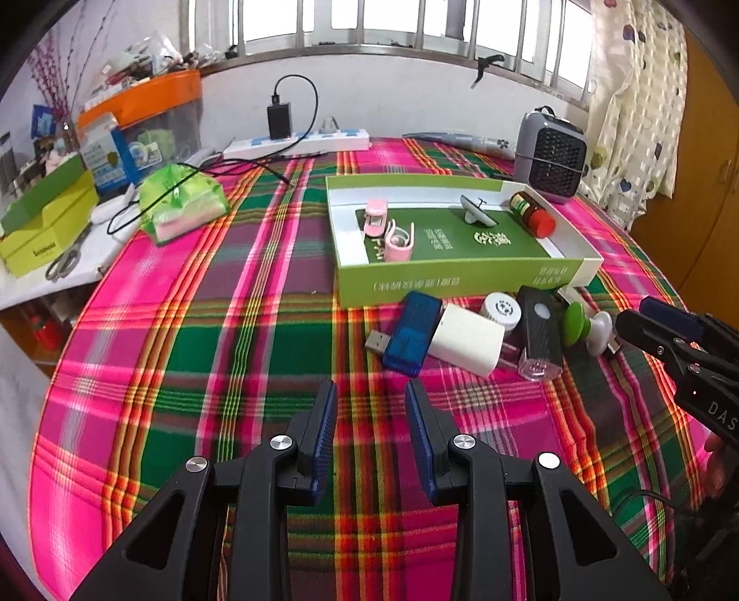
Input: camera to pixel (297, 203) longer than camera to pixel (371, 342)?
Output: Yes
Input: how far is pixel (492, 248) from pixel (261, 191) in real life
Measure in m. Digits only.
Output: 0.271
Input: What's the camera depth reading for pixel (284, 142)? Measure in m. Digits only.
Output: 0.395
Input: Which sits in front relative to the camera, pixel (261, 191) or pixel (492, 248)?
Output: pixel (492, 248)
